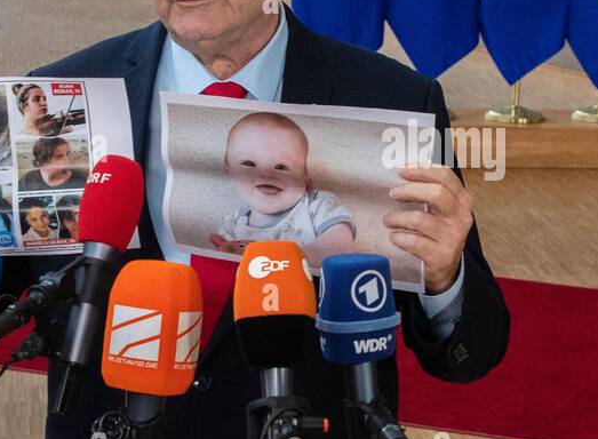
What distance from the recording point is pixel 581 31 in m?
9.80

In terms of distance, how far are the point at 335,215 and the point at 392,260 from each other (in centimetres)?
11

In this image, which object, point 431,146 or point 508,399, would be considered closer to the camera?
point 431,146

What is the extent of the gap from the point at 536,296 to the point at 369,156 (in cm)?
505

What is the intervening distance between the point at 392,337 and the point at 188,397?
2.05 ft

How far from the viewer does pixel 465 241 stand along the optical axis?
208 cm

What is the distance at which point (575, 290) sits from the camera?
6780mm

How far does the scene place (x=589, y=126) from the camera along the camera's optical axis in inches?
379

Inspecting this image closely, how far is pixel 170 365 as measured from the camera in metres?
1.48

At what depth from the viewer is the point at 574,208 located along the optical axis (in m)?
8.55

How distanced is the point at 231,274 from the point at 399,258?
9.5 inches

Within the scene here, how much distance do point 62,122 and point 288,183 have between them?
1.06 feet

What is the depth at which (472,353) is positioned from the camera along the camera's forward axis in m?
2.04

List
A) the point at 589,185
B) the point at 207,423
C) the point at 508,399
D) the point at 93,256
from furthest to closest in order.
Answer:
the point at 589,185 > the point at 508,399 > the point at 207,423 > the point at 93,256

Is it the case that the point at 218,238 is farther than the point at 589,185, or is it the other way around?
the point at 589,185

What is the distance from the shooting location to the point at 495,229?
26.2 ft

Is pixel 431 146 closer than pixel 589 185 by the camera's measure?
Yes

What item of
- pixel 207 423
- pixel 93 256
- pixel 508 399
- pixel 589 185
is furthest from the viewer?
pixel 589 185

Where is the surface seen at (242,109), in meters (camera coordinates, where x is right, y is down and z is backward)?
(-0.07, -0.14, -1.77)

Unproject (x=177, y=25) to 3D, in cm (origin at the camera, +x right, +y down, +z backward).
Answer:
(-17, -28, -208)

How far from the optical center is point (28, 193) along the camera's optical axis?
1883 millimetres

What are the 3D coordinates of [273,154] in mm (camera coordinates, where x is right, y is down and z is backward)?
(-30, -80, -1779)

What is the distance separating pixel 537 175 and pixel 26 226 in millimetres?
7766
